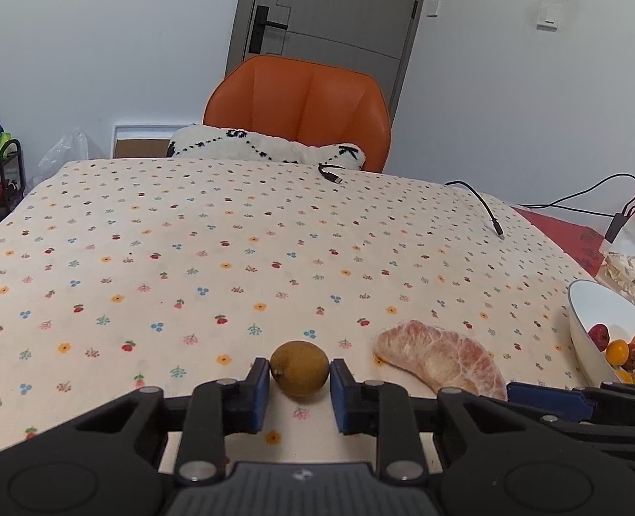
the point at (x=581, y=282) or the point at (x=106, y=399) nearer camera:
the point at (x=106, y=399)
3D distance between the point at (x=581, y=282) and the point at (x=313, y=407):
299mm
real distance the point at (x=51, y=120) to the point at (x=125, y=363):
1707mm
estimated 3D distance, the point at (x=310, y=192) to the point at (x=106, y=399):
323mm
